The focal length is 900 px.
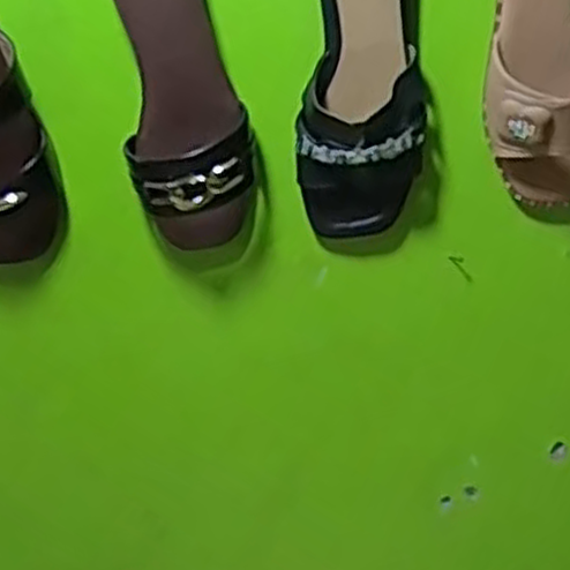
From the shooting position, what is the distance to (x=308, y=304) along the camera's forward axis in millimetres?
749

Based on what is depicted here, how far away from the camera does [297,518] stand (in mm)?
834

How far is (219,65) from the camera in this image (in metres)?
0.65

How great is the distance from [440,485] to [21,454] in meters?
0.39

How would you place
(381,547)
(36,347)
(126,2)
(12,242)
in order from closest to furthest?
(126,2)
(12,242)
(36,347)
(381,547)

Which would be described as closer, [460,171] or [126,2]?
[126,2]

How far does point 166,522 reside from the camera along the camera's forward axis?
832mm

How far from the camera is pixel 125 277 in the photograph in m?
0.73

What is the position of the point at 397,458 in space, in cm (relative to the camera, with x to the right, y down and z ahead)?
(10.3, 15.9, 82.0)

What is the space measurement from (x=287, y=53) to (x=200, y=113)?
86 millimetres

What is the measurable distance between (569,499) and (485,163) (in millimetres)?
351

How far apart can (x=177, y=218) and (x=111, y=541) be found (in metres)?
0.34

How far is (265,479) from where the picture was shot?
81.6 cm

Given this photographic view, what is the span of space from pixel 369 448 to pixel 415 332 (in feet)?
0.41

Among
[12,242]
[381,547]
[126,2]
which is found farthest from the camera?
[381,547]

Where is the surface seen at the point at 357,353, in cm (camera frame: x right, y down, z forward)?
(6.2, 5.9, 77.4)

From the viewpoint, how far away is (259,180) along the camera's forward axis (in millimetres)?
697

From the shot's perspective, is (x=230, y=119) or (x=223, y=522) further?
(x=223, y=522)

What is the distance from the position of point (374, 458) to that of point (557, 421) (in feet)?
0.56

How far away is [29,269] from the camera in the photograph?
2.388 ft

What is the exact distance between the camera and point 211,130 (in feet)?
2.12

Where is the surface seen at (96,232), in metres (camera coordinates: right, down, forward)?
(-0.146, -0.041, 0.707)

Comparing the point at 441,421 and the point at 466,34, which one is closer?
the point at 466,34
